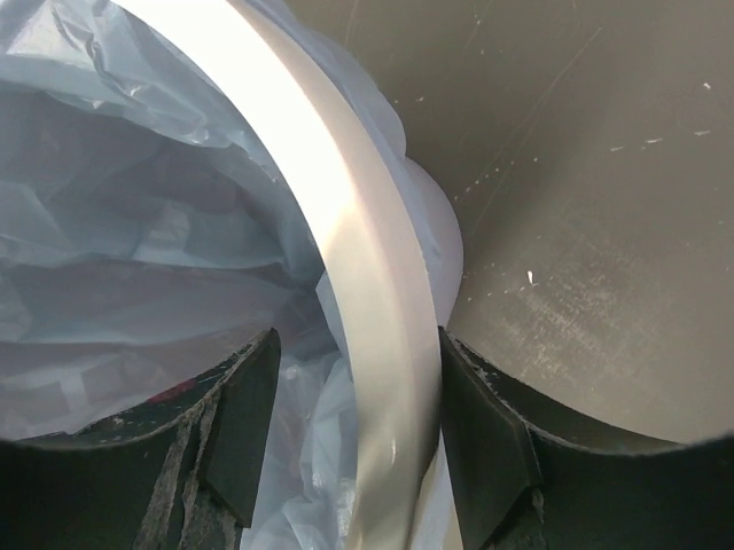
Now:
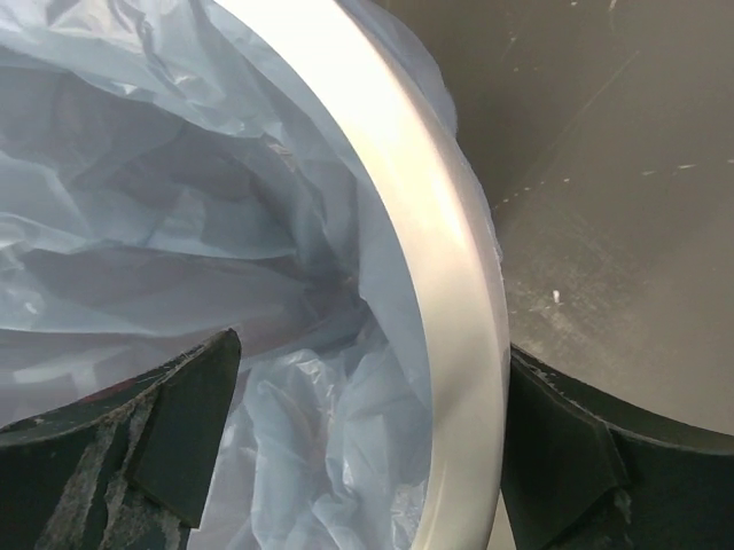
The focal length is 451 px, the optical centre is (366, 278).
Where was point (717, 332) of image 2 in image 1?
[693, 309]
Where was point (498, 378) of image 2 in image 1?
moved
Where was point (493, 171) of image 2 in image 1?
[464, 153]
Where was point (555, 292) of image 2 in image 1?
[529, 273]
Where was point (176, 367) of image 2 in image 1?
on the gripper
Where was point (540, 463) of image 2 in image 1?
on the gripper
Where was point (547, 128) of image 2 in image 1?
[515, 109]
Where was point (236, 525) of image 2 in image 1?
hidden
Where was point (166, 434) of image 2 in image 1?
on the gripper
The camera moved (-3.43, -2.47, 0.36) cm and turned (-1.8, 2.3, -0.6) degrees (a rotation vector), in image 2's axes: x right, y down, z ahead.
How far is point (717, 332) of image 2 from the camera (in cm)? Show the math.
In image 1: (693, 309)
Lens distortion: small
Corrected for the turn = (693, 309) rotated by (1.8, -2.3, 0.6) degrees = (665, 297)
Parallax in x = 665 - 717 = -52 px
Pixels from centre = 665 - 366 = 299 px
Depth = (focal length * move right - pixels from centre * move ahead) / parallax = (451 * (-3.43) - 299 * 0.36) / (-52) = (-1546.93 - 107.64) / (-52) = -1654.57 / (-52) = 31.8 cm
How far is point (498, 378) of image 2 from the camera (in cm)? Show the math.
In image 1: it moved, so can't triangulate
Depth by eye ~ 8.7 cm
